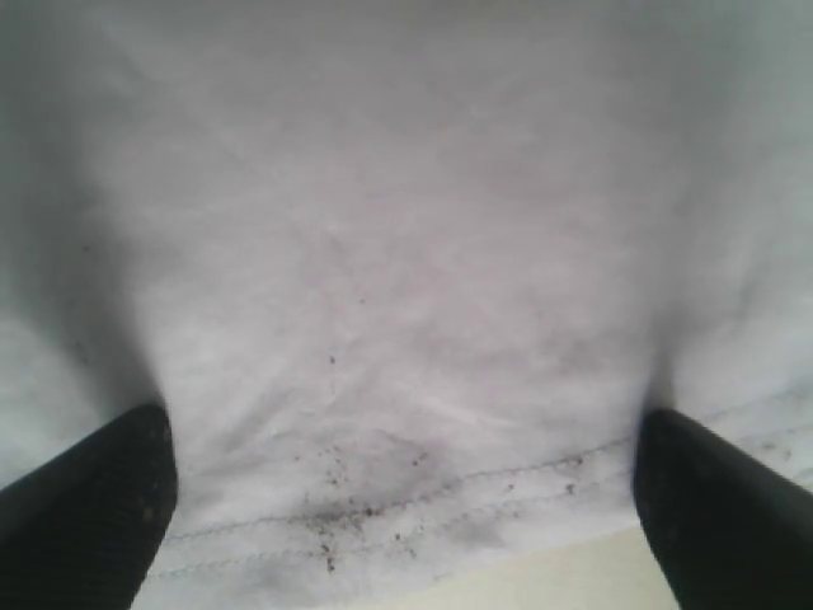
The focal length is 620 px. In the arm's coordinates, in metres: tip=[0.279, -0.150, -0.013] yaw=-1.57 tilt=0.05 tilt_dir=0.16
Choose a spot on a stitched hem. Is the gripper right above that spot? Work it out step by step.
Stitched hem: at (419, 502)
Where the gripper would land: (401, 447)
Error right in the picture ≈ 0.003 m
Error up in the picture ≈ -0.011 m
Picture right, in the arm's axes = (cos(yaw), sin(yaw)) = (cos(-1.57), sin(-1.57)) = (0.001, -1.000)
Picture up, in the arm's axes = (-sin(yaw), cos(yaw)) = (1.000, 0.001)
Move = error right × picture right + error up × picture up = 0.003 × (0.001, -1.000) + (-0.011) × (1.000, 0.001) = (-0.011, -0.003) m
Target = tip + move = (0.279, -0.150) + (-0.011, -0.003) = (0.268, -0.153) m
Length of the move = √((-0.011)² + (-0.003)²) = 0.011 m
Lined up (within 0.02 m)? 0.011 < 0.02, so yes
